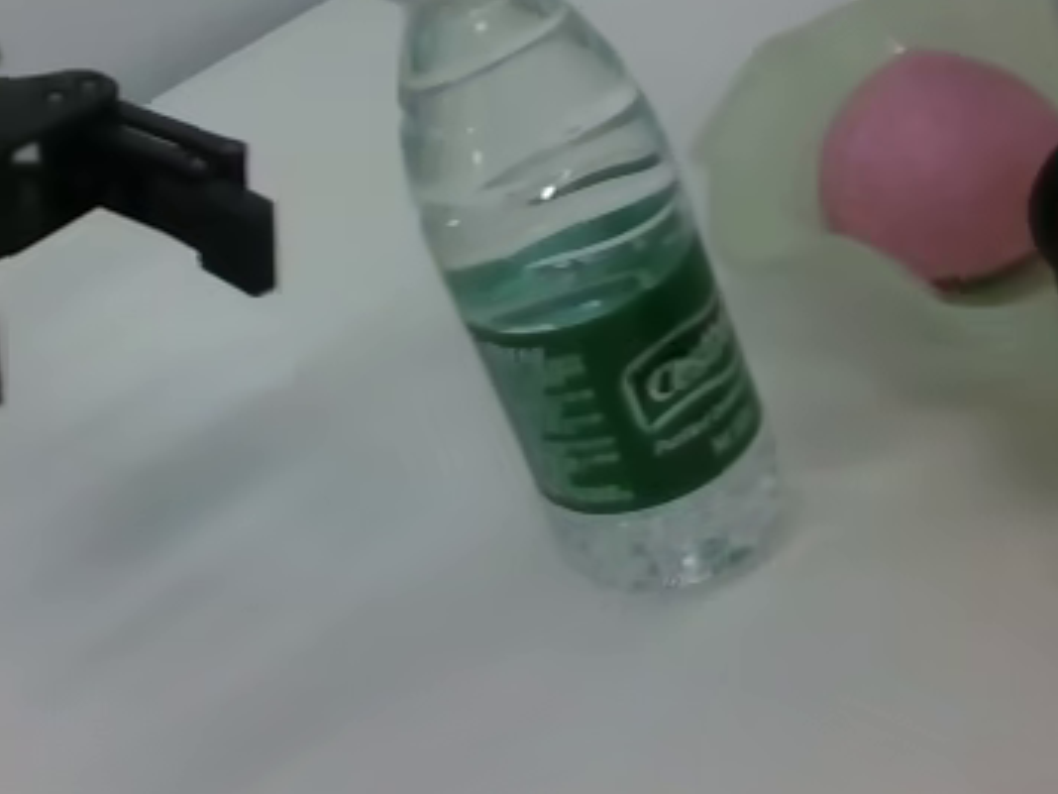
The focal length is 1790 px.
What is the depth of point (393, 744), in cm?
42.7
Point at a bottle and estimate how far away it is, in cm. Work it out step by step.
Position in the image: (545, 179)
Edges: (443, 274), (681, 179)
Span in the image = √((681 - 443)² + (274 - 179)²) = 256 px
Actual span ≈ 5.7 cm
Distance from the camera = focal length · actual span / span in the image = 1790 · 5.7 / 256 = 39.9 cm
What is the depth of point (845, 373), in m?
0.484
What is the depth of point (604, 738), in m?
0.402
